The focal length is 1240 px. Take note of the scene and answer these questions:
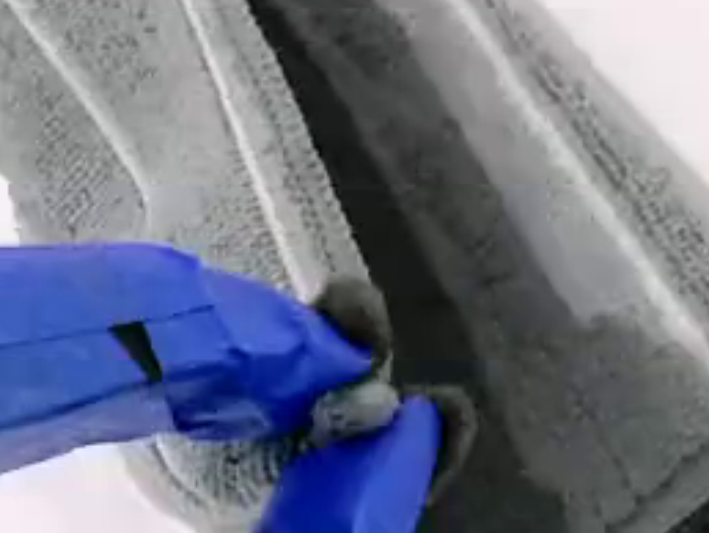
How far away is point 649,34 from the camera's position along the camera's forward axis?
180 millimetres

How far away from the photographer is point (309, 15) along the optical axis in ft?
0.616

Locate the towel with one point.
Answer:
[529,331]

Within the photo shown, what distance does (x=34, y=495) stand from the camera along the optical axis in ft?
0.964

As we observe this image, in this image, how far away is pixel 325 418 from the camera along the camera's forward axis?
0.128 metres
